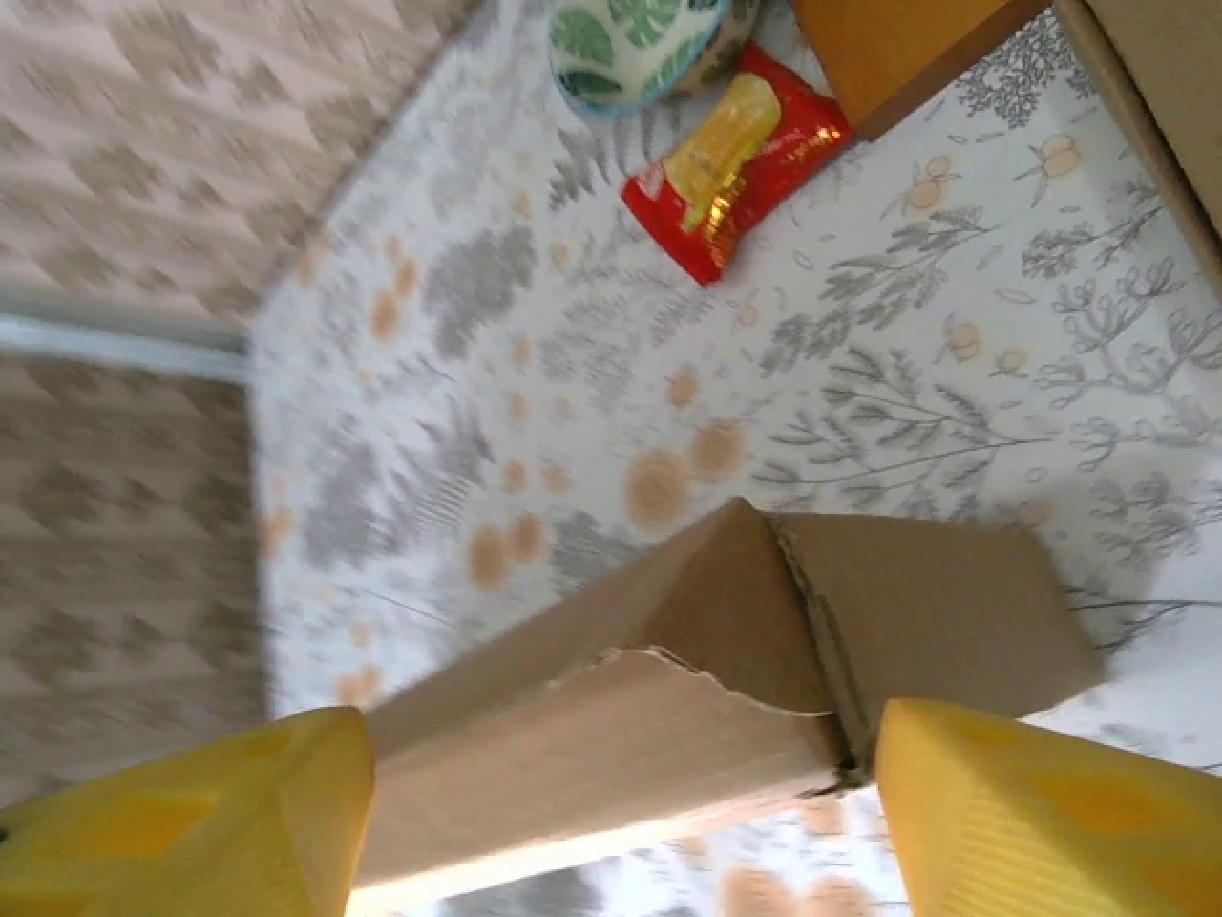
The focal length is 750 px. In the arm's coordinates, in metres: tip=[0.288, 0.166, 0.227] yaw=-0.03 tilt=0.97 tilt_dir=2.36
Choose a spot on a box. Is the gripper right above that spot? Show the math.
Box: at (711, 686)
Spot straight below the gripper: (1109, 632)
Offset right in the image: about -0.018 m
Offset up in the image: about 0.000 m
Image right, in the arm's axes = (cos(yaw), sin(yaw)) = (cos(-0.03), sin(-0.03)) = (1.000, -0.030)
Image up, in the arm's axes = (-sin(yaw), cos(yaw)) = (0.030, 1.000)
Move = offset right * image right + offset up * image up = -0.018 * (1.000, -0.030) + 0.000 * (0.030, 1.000) = (-0.018, 0.001) m
Target = tip + move = (0.288, 0.166) + (-0.018, 0.001) = (0.270, 0.167) m
Distance to move = sqrt((-0.018)^2 + 0.001^2) = 0.018 m
Lined up (within 0.02 m)? 0.018 < 0.02, so yes
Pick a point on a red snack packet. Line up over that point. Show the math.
Red snack packet: at (770, 132)
Spot straight below the gripper: (1109, 632)
Offset right in the image: about -0.096 m
Offset up in the image: about 0.208 m
Image right, in the arm's axes = (cos(yaw), sin(yaw)) = (cos(-0.03), sin(-0.03)) = (1.000, -0.030)
Image up, in the arm's axes = (-sin(yaw), cos(yaw)) = (0.030, 1.000)
Move = offset right * image right + offset up * image up = -0.096 * (1.000, -0.030) + 0.208 * (0.030, 1.000) = (-0.090, 0.211) m
Target = tip + move = (0.288, 0.166) + (-0.090, 0.211) = (0.198, 0.377) m
Distance to move = sqrt((-0.090)^2 + 0.211^2) = 0.229 m
Lined up before the move (within 0.02 m)? 0.229 >= 0.02, so no
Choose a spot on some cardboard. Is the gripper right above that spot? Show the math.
Cardboard: at (888, 56)
Spot straight below the gripper: (1109, 632)
Offset right in the image: about -0.044 m
Offset up in the image: about 0.219 m
Image right, in the arm's axes = (cos(yaw), sin(yaw)) = (cos(-0.03), sin(-0.03)) = (1.000, -0.030)
Image up, in the arm's axes = (-sin(yaw), cos(yaw)) = (0.030, 1.000)
Move = offset right * image right + offset up * image up = -0.044 * (1.000, -0.030) + 0.219 * (0.030, 1.000) = (-0.037, 0.220) m
Target = tip + move = (0.288, 0.166) + (-0.037, 0.220) = (0.251, 0.386) m
Distance to move = sqrt((-0.037)^2 + 0.220^2) = 0.223 m
Lined up (within 0.02 m)? 0.223 >= 0.02, so no
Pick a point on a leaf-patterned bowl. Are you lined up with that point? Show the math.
Leaf-patterned bowl: at (621, 52)
Spot straight below the gripper: (1109, 632)
Offset right in the image: about -0.180 m
Offset up in the image: about 0.293 m
Image right, in the arm's axes = (cos(yaw), sin(yaw)) = (cos(-0.03), sin(-0.03)) = (1.000, -0.030)
Image up, in the arm's axes = (-sin(yaw), cos(yaw)) = (0.030, 1.000)
Move = offset right * image right + offset up * image up = -0.180 * (1.000, -0.030) + 0.293 * (0.030, 1.000) = (-0.171, 0.298) m
Target = tip + move = (0.288, 0.166) + (-0.171, 0.298) = (0.117, 0.464) m
Distance to move = sqrt((-0.171)^2 + 0.298^2) = 0.344 m
Lined up (within 0.02 m)? 0.344 >= 0.02, so no
